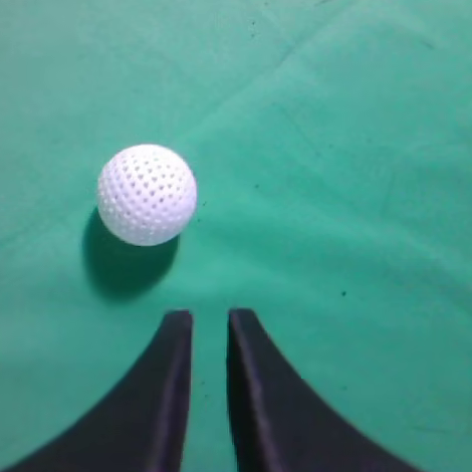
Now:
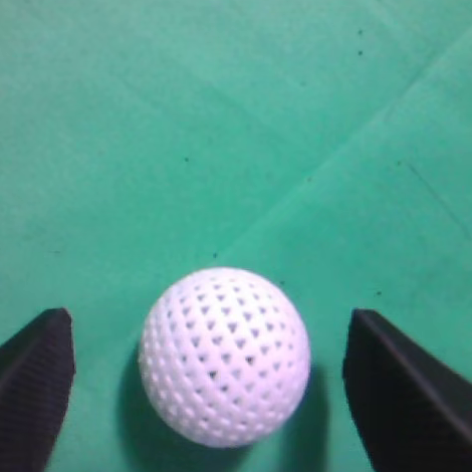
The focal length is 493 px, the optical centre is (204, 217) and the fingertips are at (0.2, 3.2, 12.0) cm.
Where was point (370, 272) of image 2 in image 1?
[252, 172]
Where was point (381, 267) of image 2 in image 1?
[259, 170]
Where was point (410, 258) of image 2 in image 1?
[279, 166]
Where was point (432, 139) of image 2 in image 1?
[297, 92]
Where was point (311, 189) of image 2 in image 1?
[217, 117]
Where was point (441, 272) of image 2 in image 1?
[300, 177]
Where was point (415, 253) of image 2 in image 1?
[283, 163]
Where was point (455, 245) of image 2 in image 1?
[310, 160]
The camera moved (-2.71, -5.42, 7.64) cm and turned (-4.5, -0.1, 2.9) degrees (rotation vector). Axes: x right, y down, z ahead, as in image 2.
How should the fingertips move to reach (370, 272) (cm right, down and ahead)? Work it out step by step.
In image 1: (252, 172)
Lens distortion: small
With the camera's turn undone = (252, 172) rotated by (4.5, 0.1, -2.9) degrees = (250, 130)
Shift in y = 130 - 272 = -142 px
Pixels from centre = 130 - 217 = -87 px
Depth = (focal length × move down - pixels from centre × move ahead) / shift = (493 × (-5.42) - (-87) × 7.64) / (-142) = (-2672.06 - (-664.68)) / (-142) = -2007.38 / (-142) = 14.1 cm
Right of the camera = (x - centre x) × depth / focal length = (370 - 204) × 14.1 / 493 = 4.7 cm
Down from the camera = (y - centre y) × depth / focal length = (272 - 217) × 14.1 / 493 = 1.6 cm
From the fingertips = (right, down, depth) - fingertips = (4.7, 1.6, 14.1) - (0.2, 3.2, 12.0) = (4.5, -1.6, 2.1) cm
If I closed now, would that point be between the fingertips? no
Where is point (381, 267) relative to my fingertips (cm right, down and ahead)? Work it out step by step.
In image 1: (259, 170)
Lens distortion: small
With the camera's turn undone = (259, 170) rotated by (4.5, 0.1, -2.9) degrees = (257, 128)
Shift in y = 128 - 267 = -139 px
Pixels from centre = 128 - 217 = -89 px
Depth = (focal length × move down - pixels from centre × move ahead) / shift = (493 × (-5.42) - (-89) × 7.64) / (-139) = (-2672.06 - (-679.96)) / (-139) = -1992.1 / (-139) = 14.3 cm
Right of the camera = (x - centre x) × depth / focal length = (381 - 204) × 14.3 / 493 = 5.1 cm
Down from the camera = (y - centre y) × depth / focal length = (267 - 217) × 14.3 / 493 = 1.5 cm
From the fingertips = (right, down, depth) - fingertips = (5.1, 1.5, 14.3) - (0.2, 3.2, 12.0) = (4.9, -1.7, 2.3) cm
If I closed now, would that point be between the fingertips? no
